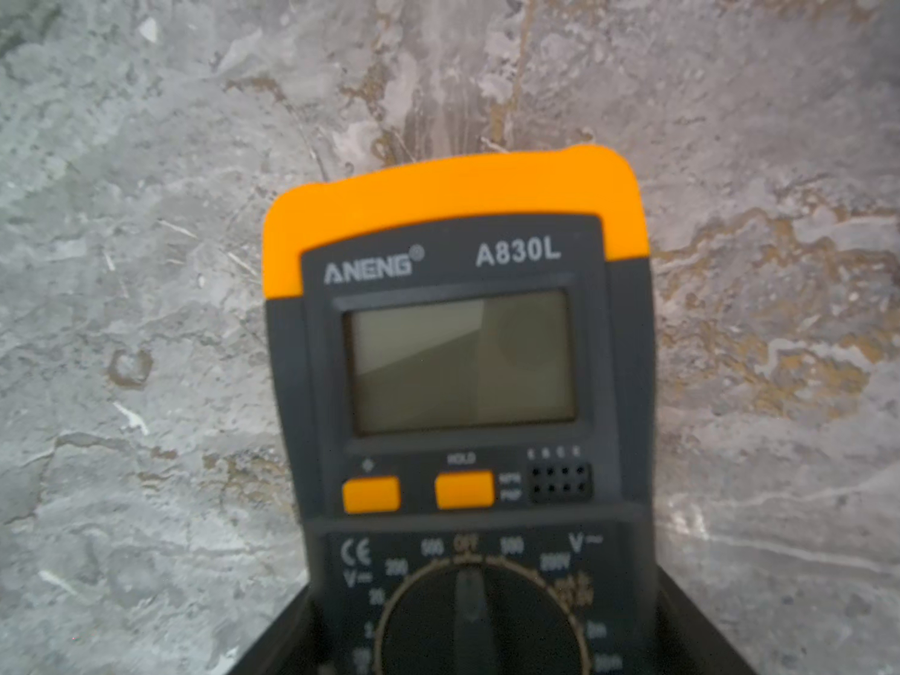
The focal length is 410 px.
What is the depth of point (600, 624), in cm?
6.9
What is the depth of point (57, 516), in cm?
12.2
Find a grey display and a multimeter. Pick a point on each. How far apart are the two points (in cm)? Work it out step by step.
Grey display: pixel (454, 341), depth ≈ 7.2 cm
Multimeter: pixel (458, 295), depth ≈ 7.1 cm
Gap across the image ≈ 0.7 cm
Depth gap = 7.2 - 7.1 = 0.1 cm
Total distance = sqrt(gap across the image^2 + depth gap^2) = sqrt(0.7^2 + 0.1^2) = 0.7 cm
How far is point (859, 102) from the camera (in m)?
0.091
